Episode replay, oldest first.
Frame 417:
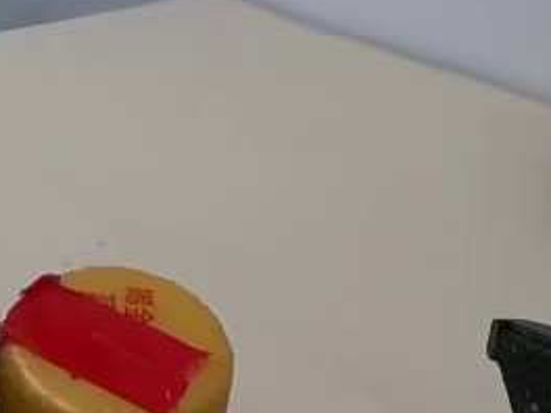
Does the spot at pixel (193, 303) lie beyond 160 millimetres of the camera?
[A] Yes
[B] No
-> [B] No
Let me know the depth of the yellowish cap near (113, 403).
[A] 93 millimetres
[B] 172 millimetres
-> [A] 93 millimetres
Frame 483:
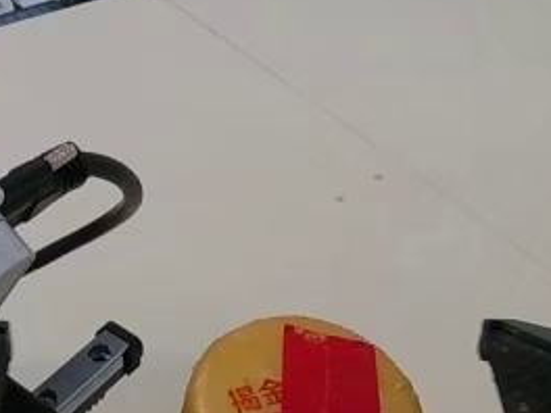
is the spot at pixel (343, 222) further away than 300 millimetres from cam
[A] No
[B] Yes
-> [B] Yes
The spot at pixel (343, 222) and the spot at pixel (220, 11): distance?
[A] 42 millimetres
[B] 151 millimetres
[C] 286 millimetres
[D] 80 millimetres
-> [C] 286 millimetres
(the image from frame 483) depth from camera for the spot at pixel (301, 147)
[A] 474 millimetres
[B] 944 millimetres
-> [A] 474 millimetres
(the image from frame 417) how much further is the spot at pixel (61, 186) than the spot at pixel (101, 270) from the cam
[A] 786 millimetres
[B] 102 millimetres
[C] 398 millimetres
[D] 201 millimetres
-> [C] 398 millimetres
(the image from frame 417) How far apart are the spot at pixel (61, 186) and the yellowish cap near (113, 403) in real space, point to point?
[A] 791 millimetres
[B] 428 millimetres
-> [B] 428 millimetres
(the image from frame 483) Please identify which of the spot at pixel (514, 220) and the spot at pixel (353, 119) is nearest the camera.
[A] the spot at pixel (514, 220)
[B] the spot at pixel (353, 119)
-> [A] the spot at pixel (514, 220)
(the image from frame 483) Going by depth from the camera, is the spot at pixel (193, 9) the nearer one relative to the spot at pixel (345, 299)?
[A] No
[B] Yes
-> [A] No
